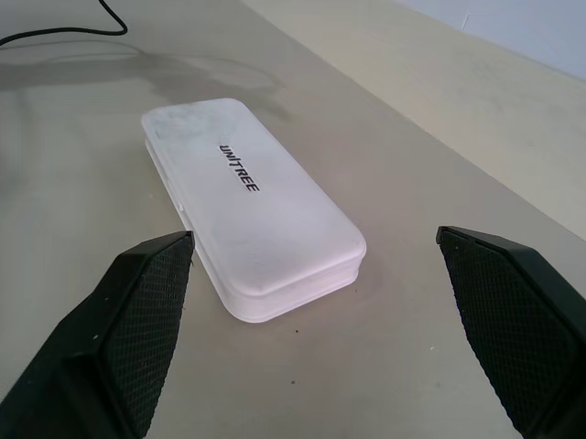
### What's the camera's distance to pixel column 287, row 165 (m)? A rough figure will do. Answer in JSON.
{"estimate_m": 0.24}

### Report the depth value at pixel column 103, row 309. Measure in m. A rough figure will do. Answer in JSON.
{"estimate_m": 0.06}

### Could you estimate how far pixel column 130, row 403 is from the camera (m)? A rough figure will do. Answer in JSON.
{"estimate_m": 0.06}

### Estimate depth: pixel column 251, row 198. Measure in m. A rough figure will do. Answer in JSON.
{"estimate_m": 0.22}

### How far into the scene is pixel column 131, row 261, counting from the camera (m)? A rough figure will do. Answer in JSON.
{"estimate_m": 0.07}

